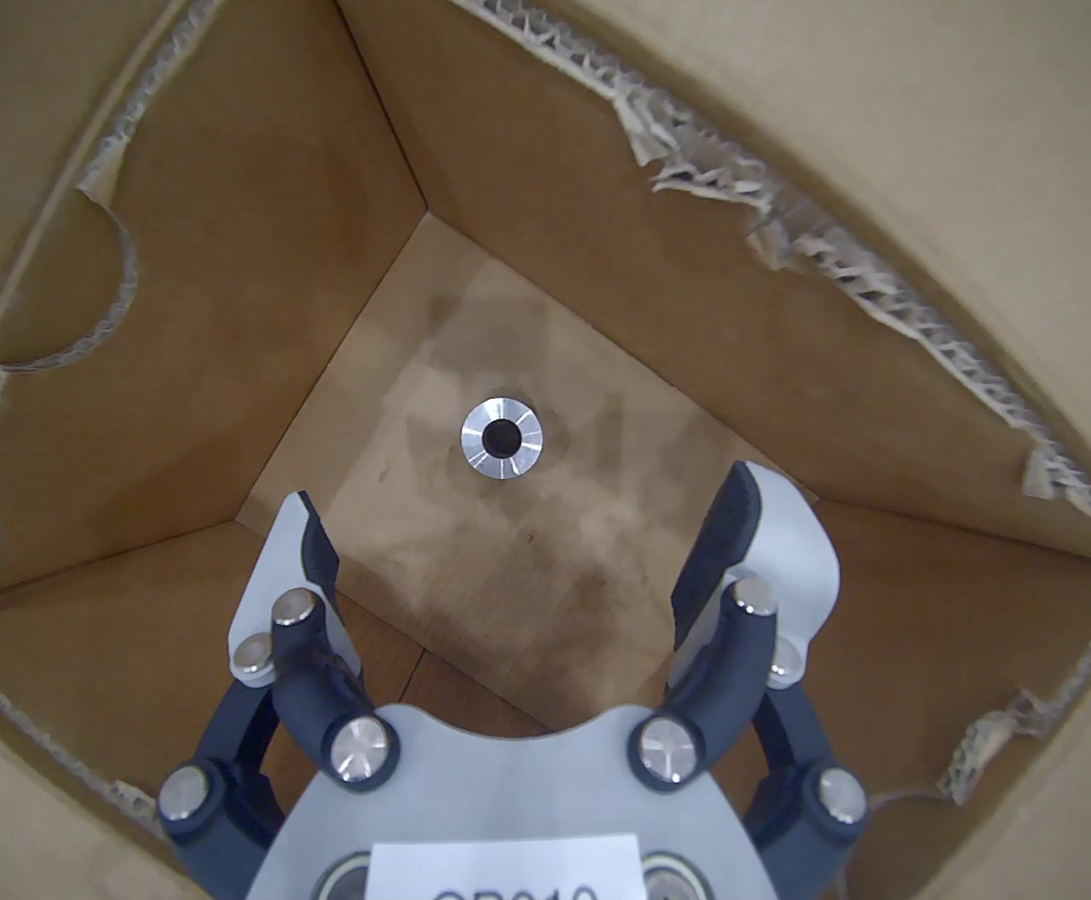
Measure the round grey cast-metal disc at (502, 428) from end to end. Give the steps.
Actual size ≈ 3.8 cm
Edges: (502, 397), (502, 479)
Apparent size = 479 - 397 = 82 px
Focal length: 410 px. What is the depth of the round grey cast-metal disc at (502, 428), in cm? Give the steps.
Distance = focal length · actual size / apparent size = 410 · 3.8 / 82 = 19.0 cm
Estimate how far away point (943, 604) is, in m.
0.15
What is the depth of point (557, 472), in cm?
24.4
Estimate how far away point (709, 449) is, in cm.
24.2
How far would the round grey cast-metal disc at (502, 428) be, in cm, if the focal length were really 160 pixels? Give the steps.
Distance = focal length · actual size / apparent size = 160 · 3.8 / 82 = 7.4 cm
